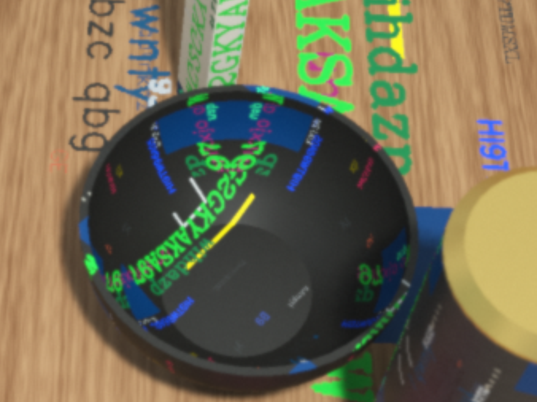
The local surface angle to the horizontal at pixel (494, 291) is 1°.
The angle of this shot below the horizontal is 57°.
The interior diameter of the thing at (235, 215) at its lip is 0.097 metres.
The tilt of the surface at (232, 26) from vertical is 0°.
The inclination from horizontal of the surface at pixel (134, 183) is 61°.
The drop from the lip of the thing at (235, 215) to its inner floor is 0.042 metres.
